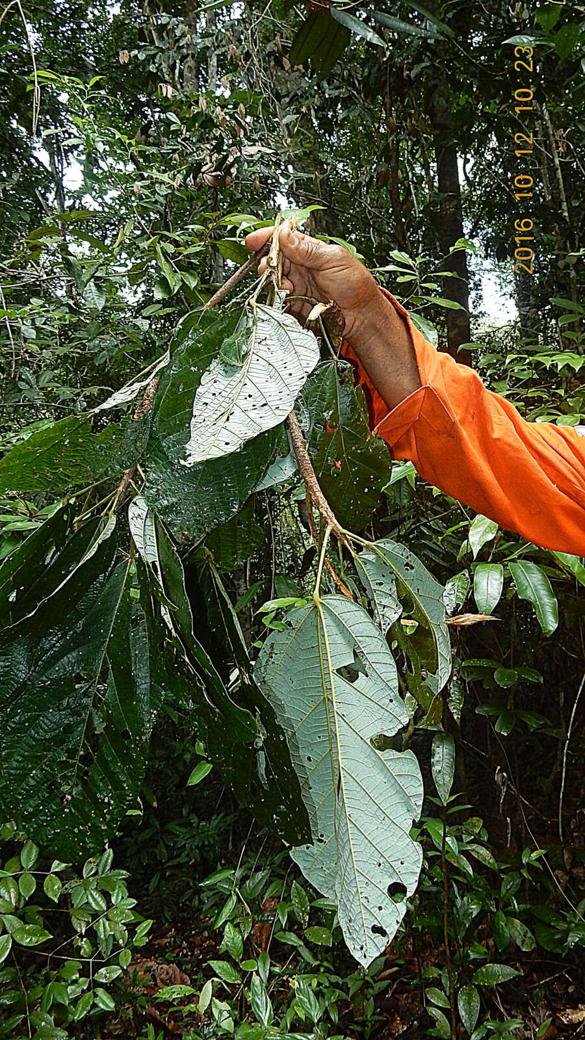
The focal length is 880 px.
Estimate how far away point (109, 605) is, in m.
0.763
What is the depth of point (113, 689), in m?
0.762
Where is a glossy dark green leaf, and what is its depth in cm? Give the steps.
Location: (268, 751)
Endpoints: (208, 559), (289, 842)
Size in the image = √((289 − 208)² + (842 − 559)²) = 294 px
True size ≈ 25.0 cm
Depth = focal length × true size / size in the image = 880 × 25.0 / 294 = 74.8 cm
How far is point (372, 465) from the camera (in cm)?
90.5
